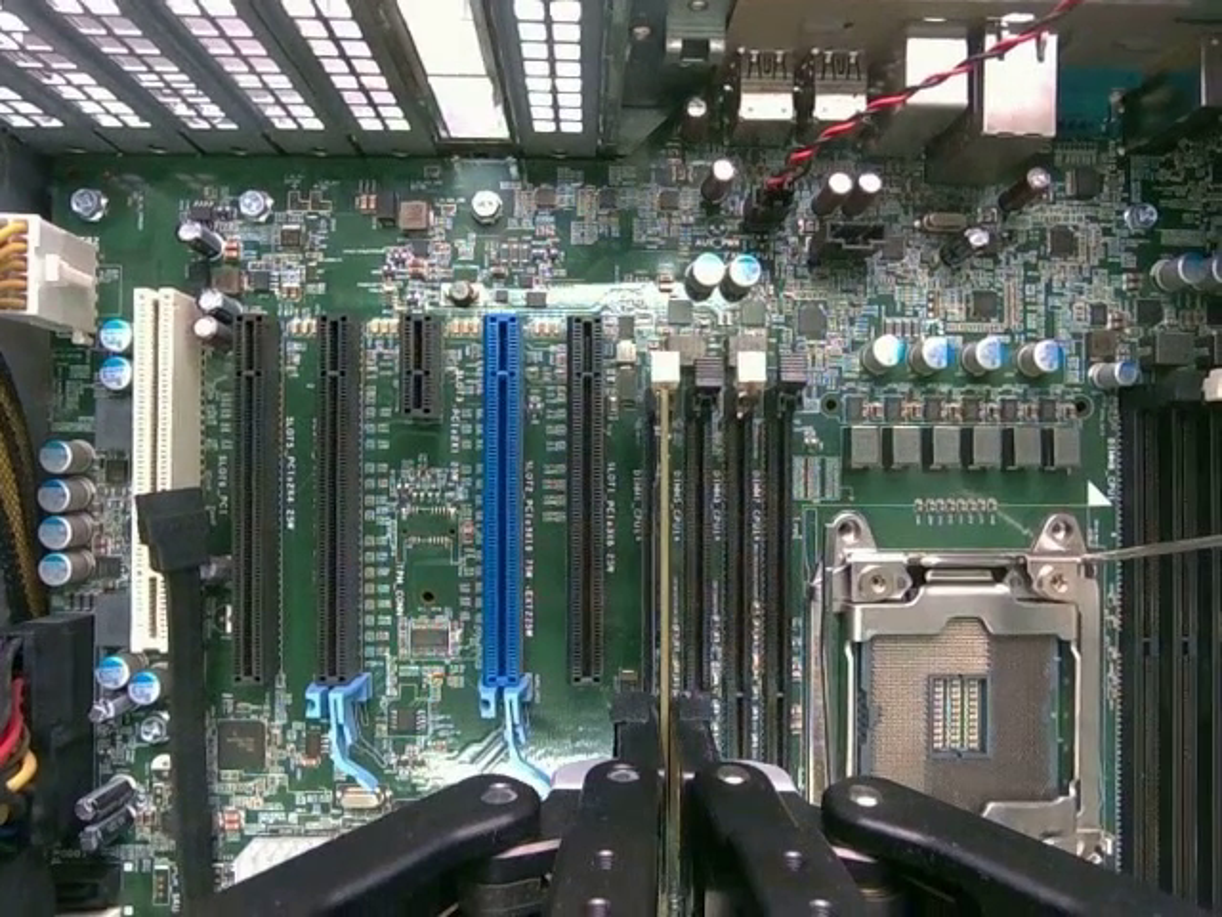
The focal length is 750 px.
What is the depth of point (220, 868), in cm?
18.8
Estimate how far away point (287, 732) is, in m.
0.19
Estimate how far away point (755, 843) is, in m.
0.09
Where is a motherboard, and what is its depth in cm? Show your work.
Position in the image: (506, 419)
Endpoints: (96, 536), (1118, 512)
Apparent span = √((1118 - 96)² + (536 - 512)²) = 1022 px
True span ≈ 26.3 cm
Depth = focal length · true span / apparent span = 750 · 26.3 / 1022 = 19.3 cm
